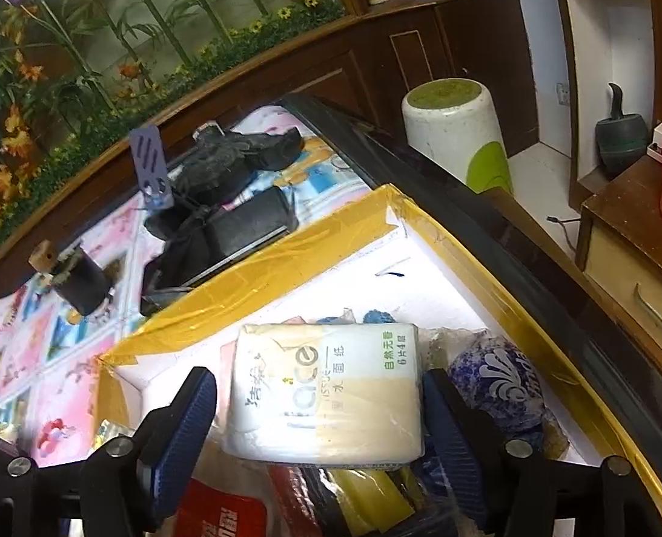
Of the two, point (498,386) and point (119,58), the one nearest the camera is point (498,386).
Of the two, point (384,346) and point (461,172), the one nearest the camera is point (384,346).
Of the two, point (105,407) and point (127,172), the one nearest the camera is point (105,407).
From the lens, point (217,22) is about 1.020 m away.
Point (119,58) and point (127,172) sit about 0.408 m from each other.
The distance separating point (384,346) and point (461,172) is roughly 1.030 m.
